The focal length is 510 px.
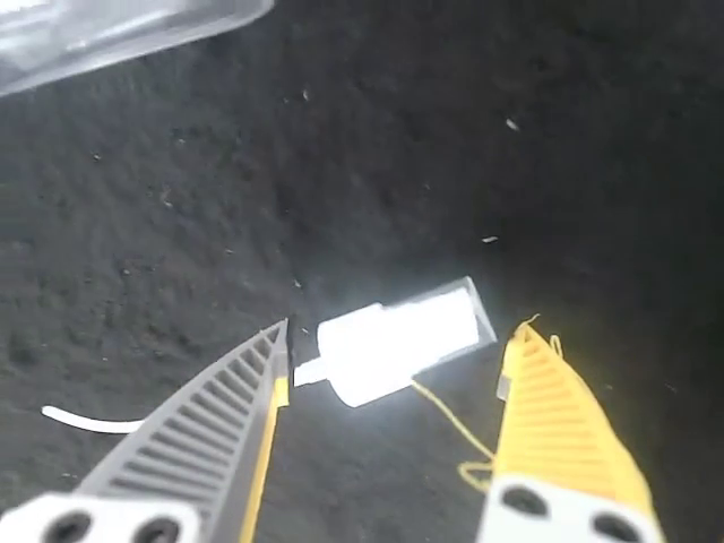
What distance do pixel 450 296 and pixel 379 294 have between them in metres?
0.023

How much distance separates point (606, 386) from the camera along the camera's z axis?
136mm

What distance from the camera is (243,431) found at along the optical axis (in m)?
0.096

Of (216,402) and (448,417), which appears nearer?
(216,402)

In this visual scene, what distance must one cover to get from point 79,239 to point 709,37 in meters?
0.187

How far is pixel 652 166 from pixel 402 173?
5.9 cm

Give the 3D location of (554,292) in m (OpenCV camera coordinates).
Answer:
(0.054, 0.007, 0.134)

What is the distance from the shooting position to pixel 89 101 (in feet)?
0.532

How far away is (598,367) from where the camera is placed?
135 mm

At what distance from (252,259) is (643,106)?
0.361 ft

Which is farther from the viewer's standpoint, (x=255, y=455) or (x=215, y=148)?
(x=215, y=148)

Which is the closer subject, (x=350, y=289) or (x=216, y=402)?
(x=216, y=402)

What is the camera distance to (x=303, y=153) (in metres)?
0.145

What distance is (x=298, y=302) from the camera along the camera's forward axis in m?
0.156

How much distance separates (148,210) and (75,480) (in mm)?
118

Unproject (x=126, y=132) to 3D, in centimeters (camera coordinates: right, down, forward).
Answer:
(-6.9, -4.1, 16.0)

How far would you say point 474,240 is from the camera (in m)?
0.137

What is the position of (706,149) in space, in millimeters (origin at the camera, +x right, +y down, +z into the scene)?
(82, -26, 117)

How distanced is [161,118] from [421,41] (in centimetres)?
8.0

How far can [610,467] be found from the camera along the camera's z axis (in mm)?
81

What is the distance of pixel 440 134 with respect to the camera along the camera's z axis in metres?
0.133
